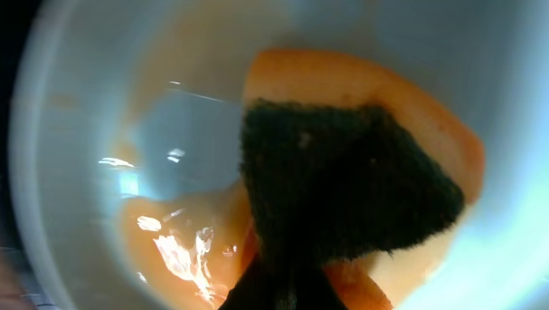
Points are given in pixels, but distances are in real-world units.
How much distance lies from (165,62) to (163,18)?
1.2 centimetres

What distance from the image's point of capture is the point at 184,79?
0.086 m

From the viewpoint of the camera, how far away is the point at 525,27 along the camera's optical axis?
8.2 centimetres

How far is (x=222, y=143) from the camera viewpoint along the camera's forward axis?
93mm

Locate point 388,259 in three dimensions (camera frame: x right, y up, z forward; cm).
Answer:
(4.2, -3.9, 10.7)

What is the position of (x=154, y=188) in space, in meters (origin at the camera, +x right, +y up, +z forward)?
(-0.039, -0.011, 0.096)

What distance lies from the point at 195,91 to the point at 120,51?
0.072ft

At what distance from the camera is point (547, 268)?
0.371 ft

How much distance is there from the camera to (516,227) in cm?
10.7

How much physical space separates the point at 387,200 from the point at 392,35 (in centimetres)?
5.2

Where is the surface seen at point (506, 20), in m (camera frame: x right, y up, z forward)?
(0.067, 0.038, 0.082)

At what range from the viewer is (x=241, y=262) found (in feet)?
0.332

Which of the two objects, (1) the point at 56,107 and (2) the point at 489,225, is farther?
(2) the point at 489,225

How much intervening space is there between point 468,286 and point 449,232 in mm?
30

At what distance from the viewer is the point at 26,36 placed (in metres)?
0.078

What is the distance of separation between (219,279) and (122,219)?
3.9 cm

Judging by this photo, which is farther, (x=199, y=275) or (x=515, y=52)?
(x=199, y=275)

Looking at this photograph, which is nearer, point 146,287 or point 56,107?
point 56,107

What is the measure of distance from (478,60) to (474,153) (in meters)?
0.030

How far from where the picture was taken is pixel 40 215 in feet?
0.313

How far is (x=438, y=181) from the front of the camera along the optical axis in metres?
0.098
